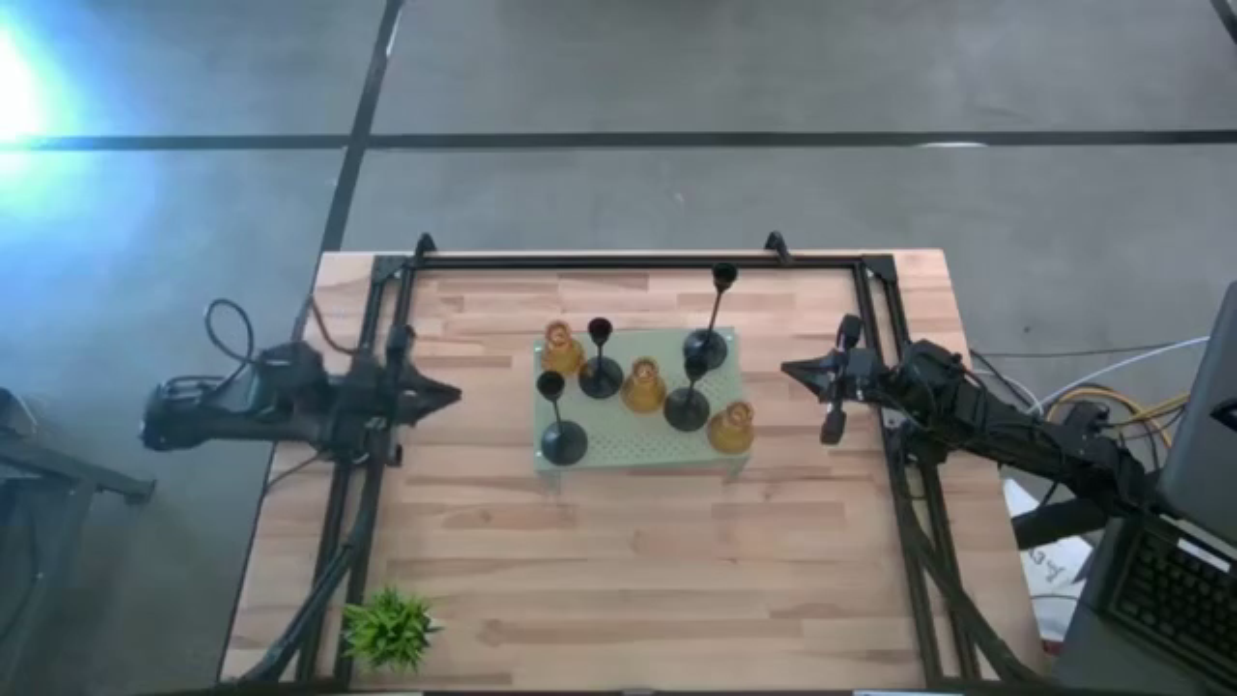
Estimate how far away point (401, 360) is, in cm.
81.5
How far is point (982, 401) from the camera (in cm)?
84.4
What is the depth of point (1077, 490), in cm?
87.5
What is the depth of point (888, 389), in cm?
86.6
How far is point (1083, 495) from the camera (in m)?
0.87
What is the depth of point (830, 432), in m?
0.85
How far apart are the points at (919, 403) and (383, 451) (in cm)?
71.5
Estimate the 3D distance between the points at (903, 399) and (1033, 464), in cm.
21.7
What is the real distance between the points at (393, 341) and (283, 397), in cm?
14.5
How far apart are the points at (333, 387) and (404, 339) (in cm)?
10.6
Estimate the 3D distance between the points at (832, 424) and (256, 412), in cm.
75.1
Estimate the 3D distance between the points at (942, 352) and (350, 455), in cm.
84.6
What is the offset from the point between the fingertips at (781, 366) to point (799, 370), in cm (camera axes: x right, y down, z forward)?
2.2, 0.5, -1.6
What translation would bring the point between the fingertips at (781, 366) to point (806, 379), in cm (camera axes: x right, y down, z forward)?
3.1, 1.9, -2.1
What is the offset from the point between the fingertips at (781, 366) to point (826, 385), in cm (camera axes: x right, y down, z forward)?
5.1, 2.6, -4.7
